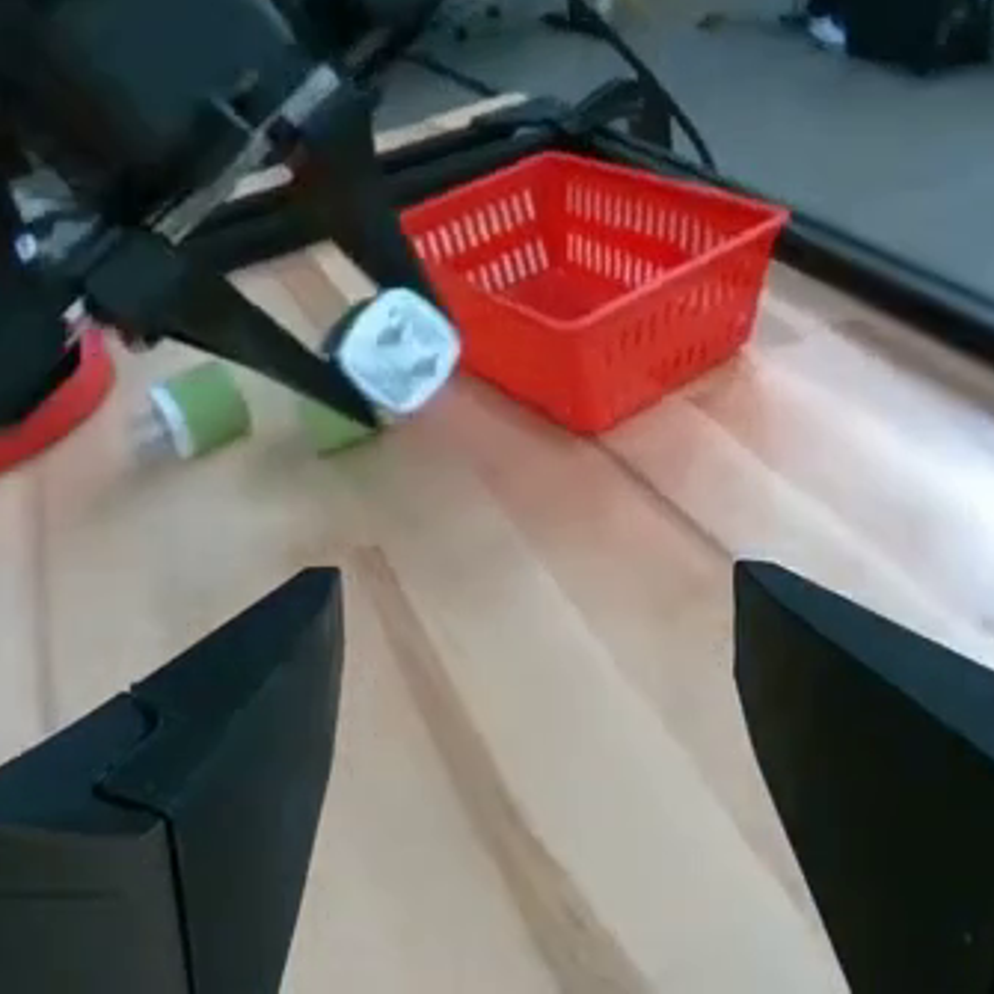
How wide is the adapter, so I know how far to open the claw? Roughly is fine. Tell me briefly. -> 3 centimetres or so.
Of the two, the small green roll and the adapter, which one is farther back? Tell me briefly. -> I think the small green roll.
